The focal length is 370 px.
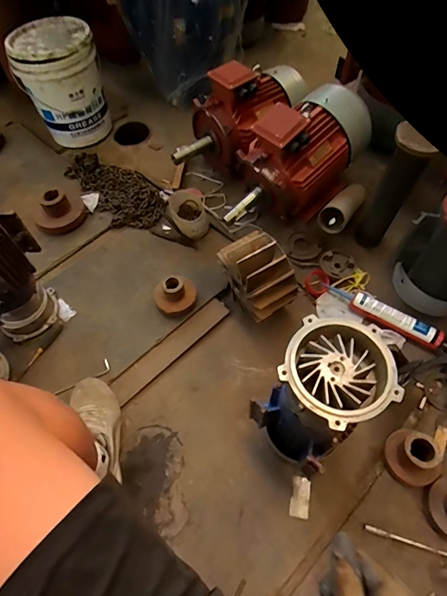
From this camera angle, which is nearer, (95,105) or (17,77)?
(17,77)

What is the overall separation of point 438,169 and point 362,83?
1.520 feet

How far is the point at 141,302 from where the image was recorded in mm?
1069

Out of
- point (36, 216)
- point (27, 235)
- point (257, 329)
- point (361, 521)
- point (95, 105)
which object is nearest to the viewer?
point (361, 521)

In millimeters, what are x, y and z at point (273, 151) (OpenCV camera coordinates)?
(145, -421, 1067)

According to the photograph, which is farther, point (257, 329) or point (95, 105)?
point (95, 105)

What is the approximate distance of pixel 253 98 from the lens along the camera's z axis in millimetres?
1165

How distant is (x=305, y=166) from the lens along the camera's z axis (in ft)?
3.517

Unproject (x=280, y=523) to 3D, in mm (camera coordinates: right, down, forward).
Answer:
(124, 493, 809)

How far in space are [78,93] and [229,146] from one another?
1.758 feet

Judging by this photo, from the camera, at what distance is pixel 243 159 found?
3.624 ft

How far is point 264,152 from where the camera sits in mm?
1064

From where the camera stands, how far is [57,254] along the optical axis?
3.823ft

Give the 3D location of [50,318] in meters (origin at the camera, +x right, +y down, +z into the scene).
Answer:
(-0.481, 0.057, 1.029)

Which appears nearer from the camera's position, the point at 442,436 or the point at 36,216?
the point at 442,436

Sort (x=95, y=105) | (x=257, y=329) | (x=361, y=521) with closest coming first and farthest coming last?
(x=361, y=521) → (x=257, y=329) → (x=95, y=105)

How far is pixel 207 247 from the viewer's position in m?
1.215

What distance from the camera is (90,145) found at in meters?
1.381

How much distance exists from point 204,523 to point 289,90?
1.361m

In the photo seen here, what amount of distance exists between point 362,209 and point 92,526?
1152 millimetres

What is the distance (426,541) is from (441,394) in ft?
1.121

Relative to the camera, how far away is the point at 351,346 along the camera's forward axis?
0.573 m

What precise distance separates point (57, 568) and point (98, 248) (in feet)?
3.242
